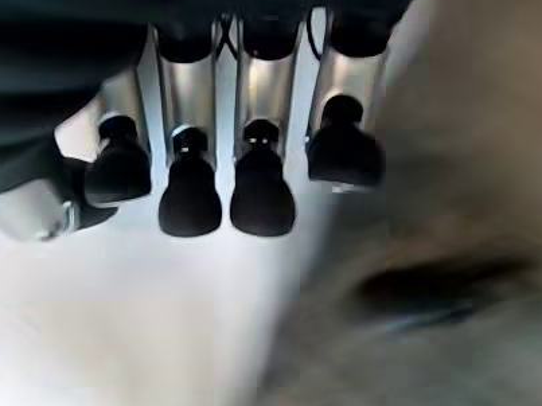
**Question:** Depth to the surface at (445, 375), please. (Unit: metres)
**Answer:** 0.450 metres

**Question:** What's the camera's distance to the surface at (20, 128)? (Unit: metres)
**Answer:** 0.056 metres

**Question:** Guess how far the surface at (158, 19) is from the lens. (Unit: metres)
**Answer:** 0.060 metres

